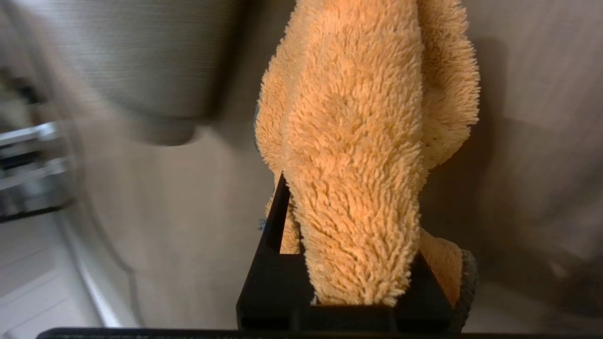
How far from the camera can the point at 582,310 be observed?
14.1 cm

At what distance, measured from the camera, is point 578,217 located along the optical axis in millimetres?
129

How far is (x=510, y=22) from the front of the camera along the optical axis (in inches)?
4.67

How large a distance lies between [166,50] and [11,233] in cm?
171.0

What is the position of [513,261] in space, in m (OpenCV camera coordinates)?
(0.107, 0.046, 0.154)

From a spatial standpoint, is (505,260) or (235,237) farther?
(235,237)

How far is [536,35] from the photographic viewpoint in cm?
11.5

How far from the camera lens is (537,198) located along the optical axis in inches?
5.39

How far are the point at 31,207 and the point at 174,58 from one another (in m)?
1.52

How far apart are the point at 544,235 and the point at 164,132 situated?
0.25m

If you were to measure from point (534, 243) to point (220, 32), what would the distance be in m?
0.21

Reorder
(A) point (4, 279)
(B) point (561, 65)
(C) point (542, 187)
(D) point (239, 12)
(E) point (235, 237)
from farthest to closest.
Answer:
(A) point (4, 279) > (E) point (235, 237) > (D) point (239, 12) > (C) point (542, 187) > (B) point (561, 65)

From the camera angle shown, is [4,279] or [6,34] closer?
[6,34]

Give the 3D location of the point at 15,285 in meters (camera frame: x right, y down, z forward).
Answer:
(-1.276, 0.498, 1.329)

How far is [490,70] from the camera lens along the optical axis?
13.0 cm

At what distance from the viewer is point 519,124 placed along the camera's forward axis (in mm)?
130

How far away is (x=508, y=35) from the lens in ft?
0.40

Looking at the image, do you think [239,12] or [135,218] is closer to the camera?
[239,12]

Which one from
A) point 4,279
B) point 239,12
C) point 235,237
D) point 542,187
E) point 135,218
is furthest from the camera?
point 4,279

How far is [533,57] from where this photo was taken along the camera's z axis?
0.12 meters

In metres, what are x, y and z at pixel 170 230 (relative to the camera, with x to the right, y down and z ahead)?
(-0.205, 0.090, 0.464)

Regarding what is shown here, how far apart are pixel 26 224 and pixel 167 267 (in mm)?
1292

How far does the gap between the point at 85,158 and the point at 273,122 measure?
724mm
